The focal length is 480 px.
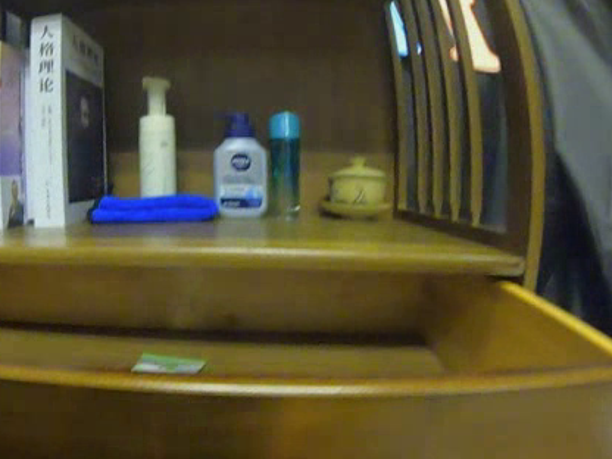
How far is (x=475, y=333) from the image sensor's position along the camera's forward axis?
0.362 metres

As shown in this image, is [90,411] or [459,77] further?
[459,77]

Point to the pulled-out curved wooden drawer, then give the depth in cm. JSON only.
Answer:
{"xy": [202, 437], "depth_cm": 13.1}

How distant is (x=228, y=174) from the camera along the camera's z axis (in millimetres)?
548

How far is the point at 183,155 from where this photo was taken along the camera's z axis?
25.81 inches

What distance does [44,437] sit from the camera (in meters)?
0.125

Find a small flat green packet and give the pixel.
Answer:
(168, 362)

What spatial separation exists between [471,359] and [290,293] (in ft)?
0.623

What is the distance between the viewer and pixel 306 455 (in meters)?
0.136

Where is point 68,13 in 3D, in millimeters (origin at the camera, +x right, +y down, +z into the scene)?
(-325, -401, 613)

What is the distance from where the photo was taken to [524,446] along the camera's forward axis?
14.9cm

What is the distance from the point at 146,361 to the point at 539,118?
0.393 meters

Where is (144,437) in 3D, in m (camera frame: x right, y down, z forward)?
(-0.047, 0.073, 0.129)

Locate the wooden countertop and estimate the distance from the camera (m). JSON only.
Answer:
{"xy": [216, 246], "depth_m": 0.337}

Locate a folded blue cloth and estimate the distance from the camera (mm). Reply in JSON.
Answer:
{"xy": [153, 209], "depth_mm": 493}

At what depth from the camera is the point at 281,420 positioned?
0.437 feet

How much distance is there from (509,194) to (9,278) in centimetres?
48.3

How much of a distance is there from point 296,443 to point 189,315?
0.345m

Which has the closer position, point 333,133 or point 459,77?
point 459,77

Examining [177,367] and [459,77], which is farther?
[459,77]

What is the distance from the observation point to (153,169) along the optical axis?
549 millimetres
